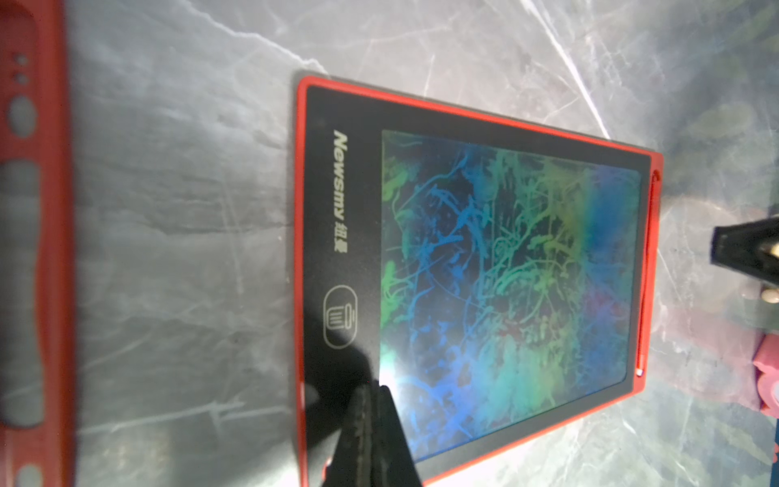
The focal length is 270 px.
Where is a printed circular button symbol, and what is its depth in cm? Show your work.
Position in the image: (339, 303)
Edge pixels: (340, 285), (340, 348)
Size in the image = 348 - 285 = 63 px
True size ≈ 2.1 cm
Distance from the camera = focal length × true size / size in the image = 270 × 2.1 / 63 = 9.0 cm
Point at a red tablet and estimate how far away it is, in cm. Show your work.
Position in the image: (477, 225)
Edge pixels: (471, 462), (480, 112)
Size in the image = √((480 - 471)² + (462 - 112)²) = 350 px
True size ≈ 14.5 cm
Distance from the camera = focal length × true size / size in the image = 270 × 14.5 / 350 = 11.2 cm
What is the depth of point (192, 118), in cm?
7.6
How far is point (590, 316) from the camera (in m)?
0.152
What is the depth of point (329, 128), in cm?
8.8
